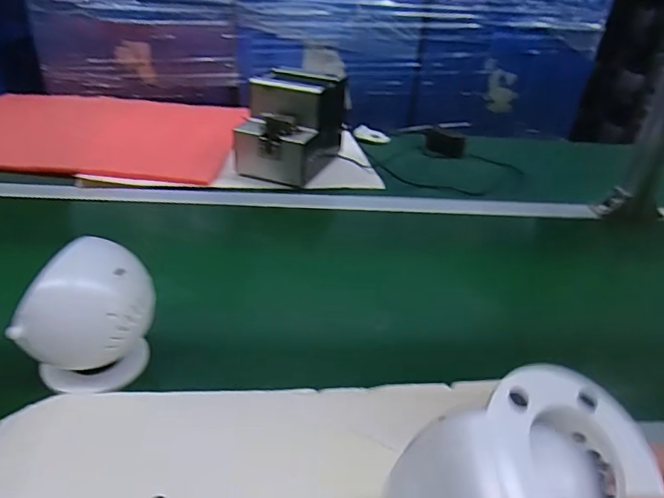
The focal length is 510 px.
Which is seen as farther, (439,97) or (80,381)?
(439,97)

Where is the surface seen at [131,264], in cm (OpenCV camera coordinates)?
(-16.6, 1.3, 41.9)

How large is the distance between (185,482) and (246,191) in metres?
0.53

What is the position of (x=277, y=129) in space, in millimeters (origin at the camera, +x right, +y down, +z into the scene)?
(-85, -189, 799)

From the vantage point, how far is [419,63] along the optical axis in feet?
3.81

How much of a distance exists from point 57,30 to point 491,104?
3.153 ft

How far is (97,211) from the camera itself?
4.051 ft

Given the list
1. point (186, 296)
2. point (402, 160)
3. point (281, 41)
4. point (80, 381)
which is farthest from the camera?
point (186, 296)

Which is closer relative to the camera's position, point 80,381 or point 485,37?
point 80,381

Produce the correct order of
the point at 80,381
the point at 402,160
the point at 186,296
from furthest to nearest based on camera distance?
the point at 186,296, the point at 402,160, the point at 80,381

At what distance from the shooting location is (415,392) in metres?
0.44

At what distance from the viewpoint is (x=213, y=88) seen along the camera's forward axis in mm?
1146

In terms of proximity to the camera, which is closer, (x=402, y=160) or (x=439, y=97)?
(x=402, y=160)

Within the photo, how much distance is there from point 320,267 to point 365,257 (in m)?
0.12

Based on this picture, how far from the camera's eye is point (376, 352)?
126.2cm

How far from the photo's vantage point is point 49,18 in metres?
1.01

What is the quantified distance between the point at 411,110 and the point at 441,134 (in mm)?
194

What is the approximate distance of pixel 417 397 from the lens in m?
0.44

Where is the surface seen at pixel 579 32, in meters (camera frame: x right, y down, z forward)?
(0.556, -0.486, 1.139)

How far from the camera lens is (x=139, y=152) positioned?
1036mm

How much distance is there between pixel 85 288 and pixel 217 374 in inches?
35.71

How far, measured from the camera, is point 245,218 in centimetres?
121.5

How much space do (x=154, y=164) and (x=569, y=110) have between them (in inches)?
38.54
